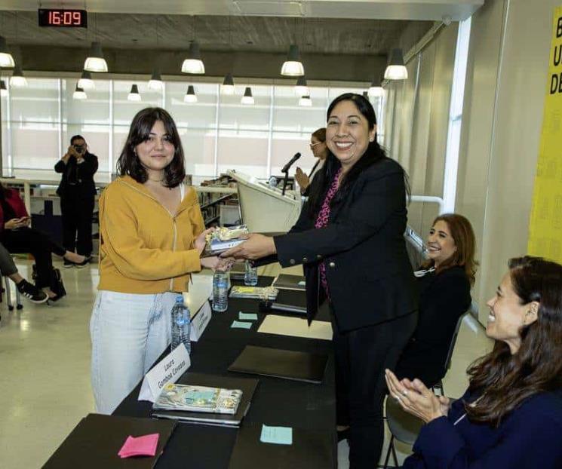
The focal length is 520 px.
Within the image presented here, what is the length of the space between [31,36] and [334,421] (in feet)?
45.7

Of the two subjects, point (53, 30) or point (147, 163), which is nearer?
point (147, 163)

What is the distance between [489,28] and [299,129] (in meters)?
9.41

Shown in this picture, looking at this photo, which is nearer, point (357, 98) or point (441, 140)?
point (357, 98)

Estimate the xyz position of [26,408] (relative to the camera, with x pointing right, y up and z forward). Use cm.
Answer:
(-144, -98, 296)

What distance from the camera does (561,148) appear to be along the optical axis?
2.90 m

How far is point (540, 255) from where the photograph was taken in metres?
3.09

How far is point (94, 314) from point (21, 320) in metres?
3.22

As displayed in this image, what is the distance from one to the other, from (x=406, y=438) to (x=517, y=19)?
370 centimetres

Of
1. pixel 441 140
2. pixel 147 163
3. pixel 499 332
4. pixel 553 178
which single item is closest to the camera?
pixel 499 332

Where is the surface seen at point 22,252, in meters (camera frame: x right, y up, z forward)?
(-2.46, -0.18, 4.99)

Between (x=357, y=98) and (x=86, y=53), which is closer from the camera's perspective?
(x=357, y=98)

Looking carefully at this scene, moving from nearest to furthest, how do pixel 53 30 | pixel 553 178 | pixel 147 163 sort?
pixel 147 163
pixel 553 178
pixel 53 30

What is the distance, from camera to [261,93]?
46.4 ft

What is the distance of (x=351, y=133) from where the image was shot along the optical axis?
1.83 m

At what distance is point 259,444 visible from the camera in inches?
48.2

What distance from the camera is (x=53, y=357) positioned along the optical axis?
148 inches

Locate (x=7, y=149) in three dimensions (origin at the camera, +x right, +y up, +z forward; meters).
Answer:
(-7.78, 2.41, 14.91)

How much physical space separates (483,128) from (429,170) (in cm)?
267

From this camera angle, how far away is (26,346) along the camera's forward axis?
3947 millimetres

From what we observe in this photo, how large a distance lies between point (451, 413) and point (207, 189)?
18.1ft

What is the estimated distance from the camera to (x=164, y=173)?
187 cm

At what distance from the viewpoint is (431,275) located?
99.0 inches
